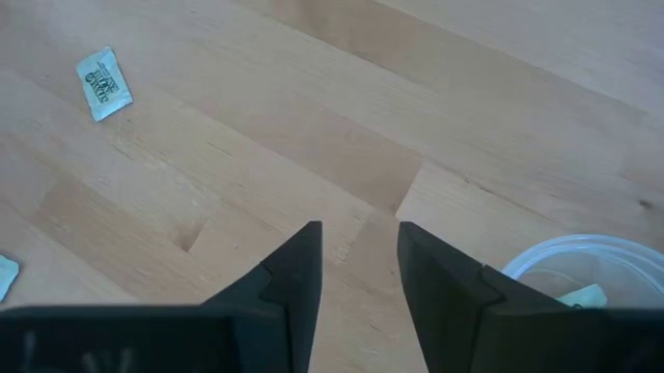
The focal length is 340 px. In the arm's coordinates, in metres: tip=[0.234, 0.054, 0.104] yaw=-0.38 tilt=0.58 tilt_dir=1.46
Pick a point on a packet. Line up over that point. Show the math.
Packet: pixel (587, 297)
Spot straight below the gripper: (379, 248)
Gap right in the image ~ 0.121 m
Gap up in the image ~ -0.029 m
Image right, in the arm's axes = (cos(yaw), sin(yaw)) = (cos(-0.38), sin(-0.38)) = (0.929, -0.371)
Image up, in the arm's axes = (-sin(yaw), cos(yaw)) = (0.371, 0.929)
Move = gap right * image right + gap up * image up = 0.121 * (0.929, -0.371) + (-0.029) * (0.371, 0.929) = (0.102, -0.072) m
Target = tip + move = (0.234, 0.054) + (0.102, -0.072) = (0.336, -0.018) m
Distance to move = sqrt(0.102**2 + (-0.072)**2) = 0.125 m
Already lined up (within 0.02 m)? 0.125 >= 0.02, so no
